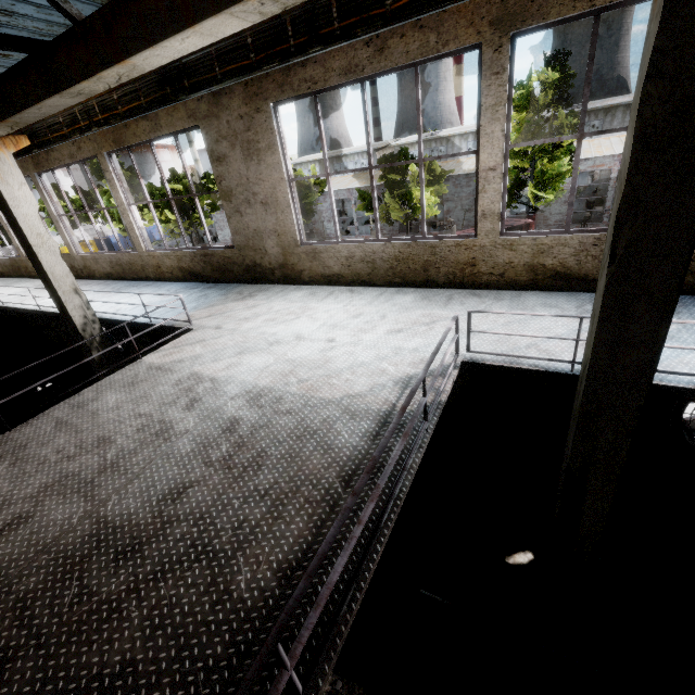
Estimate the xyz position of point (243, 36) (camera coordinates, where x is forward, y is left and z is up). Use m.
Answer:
(6.05, 1.81, 5.42)

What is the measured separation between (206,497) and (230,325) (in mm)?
4103

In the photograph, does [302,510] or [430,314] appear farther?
[430,314]

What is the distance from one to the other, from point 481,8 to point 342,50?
2096 mm

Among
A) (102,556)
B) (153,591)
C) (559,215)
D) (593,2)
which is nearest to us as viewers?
(153,591)

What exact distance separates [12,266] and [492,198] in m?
19.7

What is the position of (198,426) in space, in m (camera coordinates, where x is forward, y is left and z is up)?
(3.96, 1.70, -0.90)

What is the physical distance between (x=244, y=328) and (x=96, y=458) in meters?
3.17

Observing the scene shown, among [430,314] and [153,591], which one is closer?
[153,591]

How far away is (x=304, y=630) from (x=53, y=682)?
1.62 m

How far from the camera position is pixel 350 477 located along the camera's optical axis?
3.00 metres

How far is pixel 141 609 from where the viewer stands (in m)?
2.29

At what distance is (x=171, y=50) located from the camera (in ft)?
12.6

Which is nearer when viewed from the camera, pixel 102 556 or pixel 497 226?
pixel 102 556

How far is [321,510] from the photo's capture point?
275cm

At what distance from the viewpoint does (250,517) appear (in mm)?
2793

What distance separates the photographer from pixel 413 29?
500 centimetres

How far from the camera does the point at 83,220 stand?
57625mm

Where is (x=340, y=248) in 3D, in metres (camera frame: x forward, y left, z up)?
(7.26, 0.15, 2.08)

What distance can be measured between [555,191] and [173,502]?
74.6ft

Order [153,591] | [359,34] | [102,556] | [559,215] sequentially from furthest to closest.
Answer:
[559,215] > [359,34] > [102,556] > [153,591]

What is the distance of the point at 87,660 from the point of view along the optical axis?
2.08 metres

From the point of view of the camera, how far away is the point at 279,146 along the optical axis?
6.84 meters
